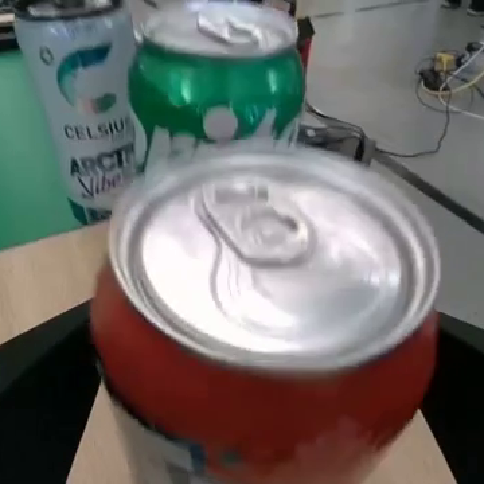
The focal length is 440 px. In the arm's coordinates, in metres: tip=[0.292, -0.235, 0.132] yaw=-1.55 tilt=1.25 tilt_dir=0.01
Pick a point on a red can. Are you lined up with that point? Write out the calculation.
Red can: at (269, 309)
Spot straight below the gripper: (256, 316)
Error right in the picture ~ -0.004 m
Error up in the picture ~ -0.026 m
Picture right, in the arm's axes = (cos(yaw), sin(yaw)) = (cos(-1.55), sin(-1.55)) = (0.021, -1.000)
Picture up, in the arm's axes = (-sin(yaw), cos(yaw)) = (1.000, 0.021)
Move = error right * picture right + error up * picture up = -0.004 * (0.021, -1.000) + (-0.026) * (1.000, 0.021) = (-0.026, 0.003) m
Goal = tip + move = (0.292, -0.235) + (-0.026, 0.003) = (0.266, -0.232) m
Length of the move = sqrt((-0.026)**2 + 0.003**2) = 0.026 m
Lined up (within 0.02 m)? 0.026 >= 0.02, so no
